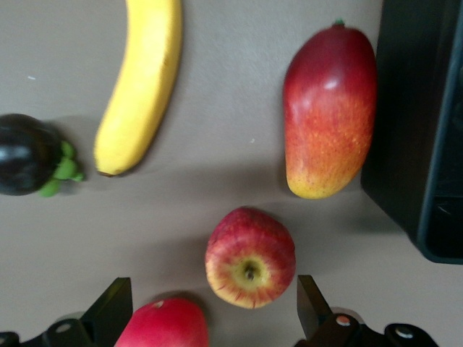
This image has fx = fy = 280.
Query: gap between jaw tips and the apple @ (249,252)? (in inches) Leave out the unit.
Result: 1.6
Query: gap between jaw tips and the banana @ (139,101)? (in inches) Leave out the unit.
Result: 5.2
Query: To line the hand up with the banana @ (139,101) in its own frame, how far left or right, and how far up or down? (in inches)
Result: 2.2 left, 4.4 up
